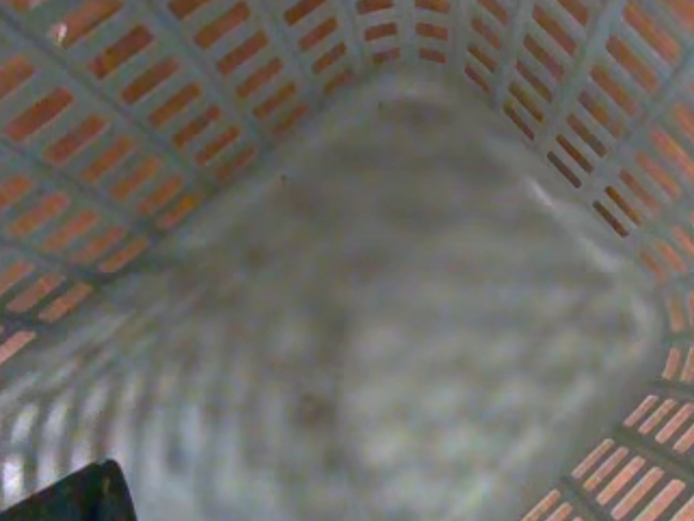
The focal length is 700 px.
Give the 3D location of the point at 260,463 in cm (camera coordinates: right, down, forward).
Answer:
(-4.3, 10.6, 38.4)

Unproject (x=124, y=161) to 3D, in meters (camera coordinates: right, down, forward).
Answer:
(-0.094, -0.043, 0.327)

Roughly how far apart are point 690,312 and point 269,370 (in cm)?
22.1

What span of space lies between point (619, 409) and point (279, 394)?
0.592 feet

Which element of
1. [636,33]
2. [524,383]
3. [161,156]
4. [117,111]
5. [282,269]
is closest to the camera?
[636,33]

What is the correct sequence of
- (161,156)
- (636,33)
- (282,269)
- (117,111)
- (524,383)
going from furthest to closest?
(282,269) → (524,383) → (161,156) → (117,111) → (636,33)

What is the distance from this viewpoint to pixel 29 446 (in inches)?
15.95

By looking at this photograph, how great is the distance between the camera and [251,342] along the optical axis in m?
0.395

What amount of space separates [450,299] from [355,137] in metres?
0.107

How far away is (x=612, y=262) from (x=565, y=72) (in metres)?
0.124

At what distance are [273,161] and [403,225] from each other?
0.260ft

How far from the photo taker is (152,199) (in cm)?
36.4

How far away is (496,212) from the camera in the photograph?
38.6 centimetres

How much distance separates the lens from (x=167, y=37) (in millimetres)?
285

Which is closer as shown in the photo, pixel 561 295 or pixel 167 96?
pixel 167 96

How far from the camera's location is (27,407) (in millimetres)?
408

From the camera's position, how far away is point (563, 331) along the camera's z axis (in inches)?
14.48

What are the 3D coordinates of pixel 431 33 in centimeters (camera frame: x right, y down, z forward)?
(4.5, -12.0, 36.7)

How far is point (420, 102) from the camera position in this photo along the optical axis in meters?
0.402

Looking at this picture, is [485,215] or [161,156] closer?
[161,156]

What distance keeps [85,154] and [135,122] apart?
23mm

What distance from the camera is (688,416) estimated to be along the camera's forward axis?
281mm

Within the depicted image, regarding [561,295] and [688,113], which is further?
[561,295]
